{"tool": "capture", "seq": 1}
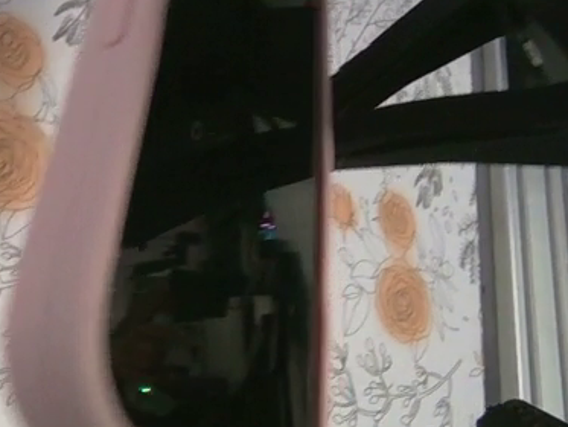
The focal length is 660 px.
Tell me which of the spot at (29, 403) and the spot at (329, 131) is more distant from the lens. The spot at (329, 131).
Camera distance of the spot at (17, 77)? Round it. 0.22 m.
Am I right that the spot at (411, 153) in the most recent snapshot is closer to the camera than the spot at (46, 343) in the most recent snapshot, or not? Nope.
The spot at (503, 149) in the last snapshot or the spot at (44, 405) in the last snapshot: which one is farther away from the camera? The spot at (503, 149) in the last snapshot.
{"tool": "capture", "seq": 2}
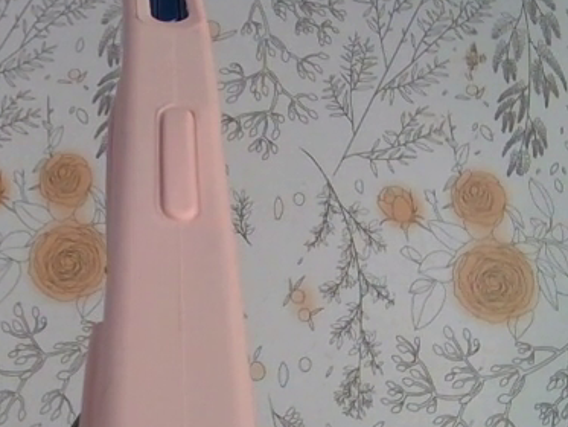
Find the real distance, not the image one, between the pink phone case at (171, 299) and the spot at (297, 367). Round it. 0.26 m.
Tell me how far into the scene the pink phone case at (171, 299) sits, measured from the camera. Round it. 0.06 m.
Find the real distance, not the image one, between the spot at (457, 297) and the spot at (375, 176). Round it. 0.07 m.
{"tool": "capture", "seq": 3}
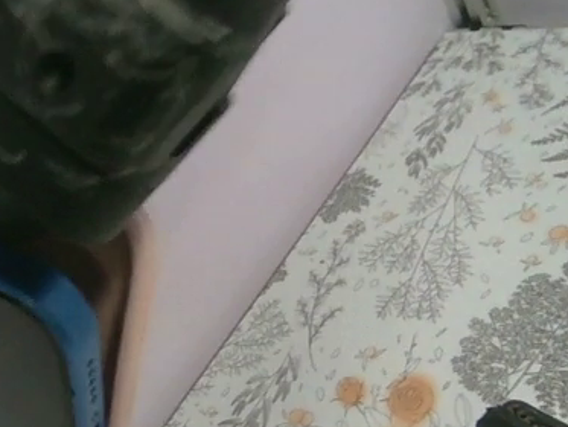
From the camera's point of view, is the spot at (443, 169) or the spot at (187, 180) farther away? The spot at (443, 169).
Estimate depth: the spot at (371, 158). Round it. 0.57 m.
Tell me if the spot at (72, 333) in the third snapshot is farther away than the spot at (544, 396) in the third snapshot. Nope.
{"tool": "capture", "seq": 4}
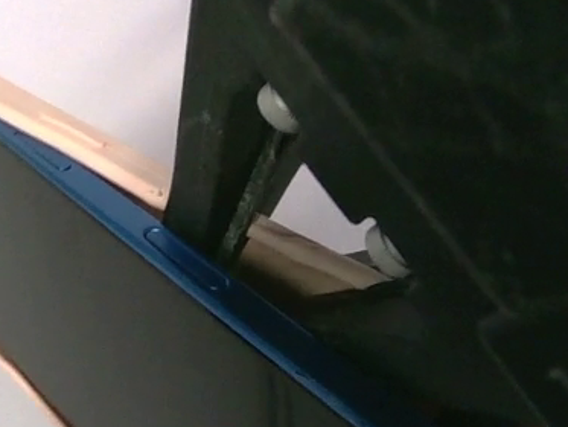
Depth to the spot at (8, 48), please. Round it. 0.30 m.
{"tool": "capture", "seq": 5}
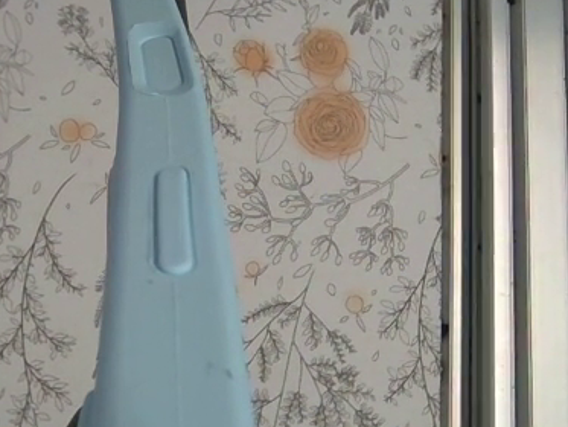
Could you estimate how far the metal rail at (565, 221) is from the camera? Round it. 0.38 m.
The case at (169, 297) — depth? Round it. 0.06 m.
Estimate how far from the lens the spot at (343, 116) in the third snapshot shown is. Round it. 0.57 m.
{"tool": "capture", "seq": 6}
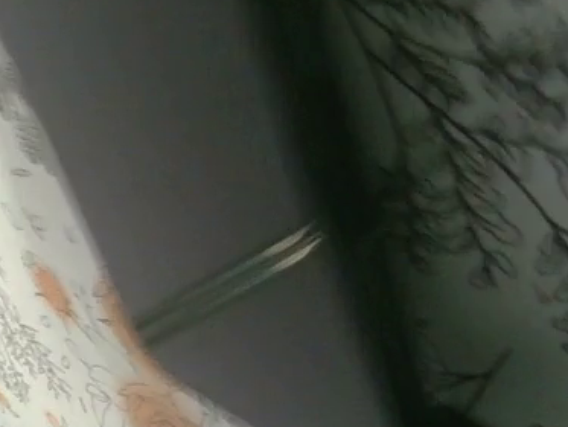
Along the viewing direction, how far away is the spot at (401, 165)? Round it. 0.08 m.
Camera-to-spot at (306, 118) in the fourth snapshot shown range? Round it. 0.07 m.
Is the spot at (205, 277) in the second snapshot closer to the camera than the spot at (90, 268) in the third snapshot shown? Yep.
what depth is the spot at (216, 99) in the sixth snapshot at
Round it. 0.08 m.
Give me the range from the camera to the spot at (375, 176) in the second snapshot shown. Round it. 0.34 m.
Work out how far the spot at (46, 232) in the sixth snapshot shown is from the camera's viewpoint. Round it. 0.16 m.
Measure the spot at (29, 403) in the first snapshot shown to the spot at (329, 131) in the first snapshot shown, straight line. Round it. 0.10 m.
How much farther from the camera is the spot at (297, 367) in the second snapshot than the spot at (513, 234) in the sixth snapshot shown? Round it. 0.24 m.
